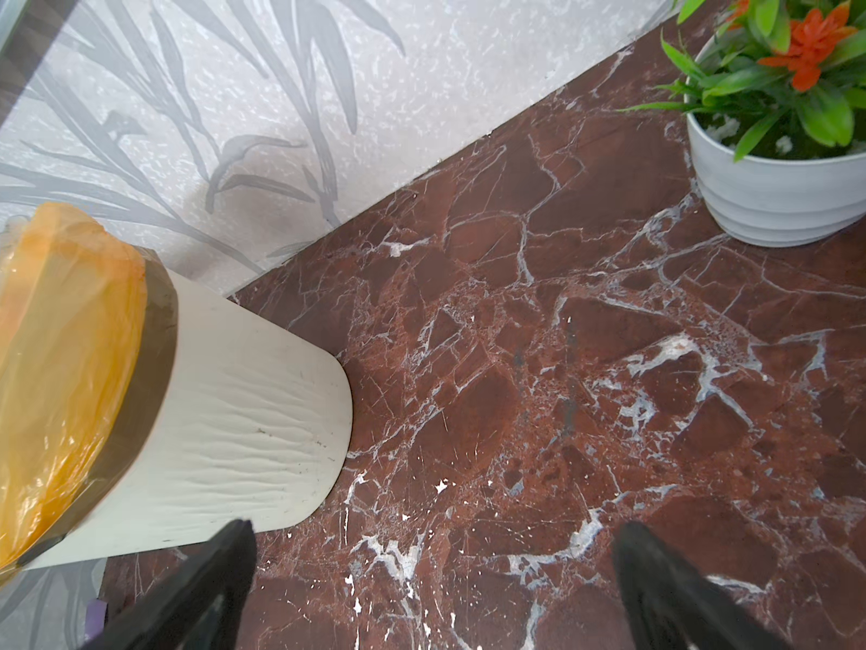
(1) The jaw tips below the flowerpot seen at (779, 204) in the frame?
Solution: Yes.
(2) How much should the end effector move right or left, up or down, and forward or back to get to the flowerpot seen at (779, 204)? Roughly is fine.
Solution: The flowerpot seen at (779, 204) is 21 cm to the right, 5 cm up and 17 cm forward.
